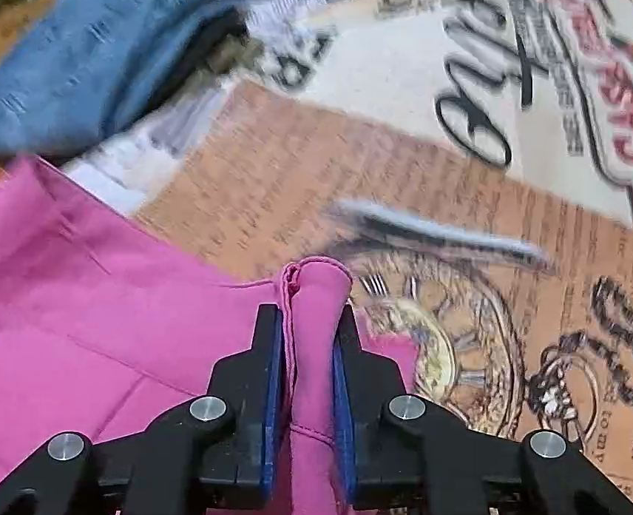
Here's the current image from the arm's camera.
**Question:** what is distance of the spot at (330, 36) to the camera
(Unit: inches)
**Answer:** Approximately 12.0 in.

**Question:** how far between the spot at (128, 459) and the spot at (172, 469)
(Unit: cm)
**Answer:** Approximately 1.1 cm.

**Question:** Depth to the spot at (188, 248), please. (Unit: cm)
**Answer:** Approximately 23.3 cm.

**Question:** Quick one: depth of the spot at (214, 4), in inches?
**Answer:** Approximately 16.0 in.

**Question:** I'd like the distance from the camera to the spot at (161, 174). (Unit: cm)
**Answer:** Approximately 26.6 cm.

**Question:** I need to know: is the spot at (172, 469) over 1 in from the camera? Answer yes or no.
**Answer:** Yes.

